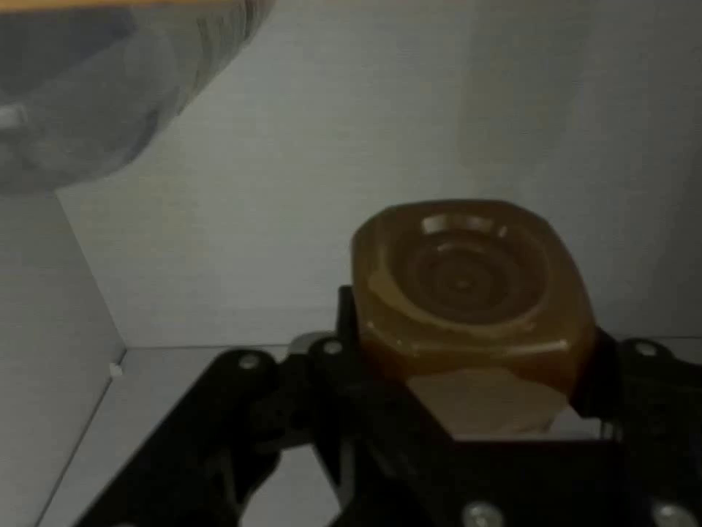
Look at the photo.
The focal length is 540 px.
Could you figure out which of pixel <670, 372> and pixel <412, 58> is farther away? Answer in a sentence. Pixel <412, 58> is more distant.
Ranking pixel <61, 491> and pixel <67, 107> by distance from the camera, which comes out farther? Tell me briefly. Farther: pixel <61, 491>
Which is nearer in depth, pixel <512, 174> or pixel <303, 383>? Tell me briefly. pixel <303, 383>
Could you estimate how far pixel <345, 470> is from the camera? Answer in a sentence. That's 10.4 centimeters.
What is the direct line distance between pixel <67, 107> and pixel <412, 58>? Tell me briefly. Straight line: 24.6 centimeters.
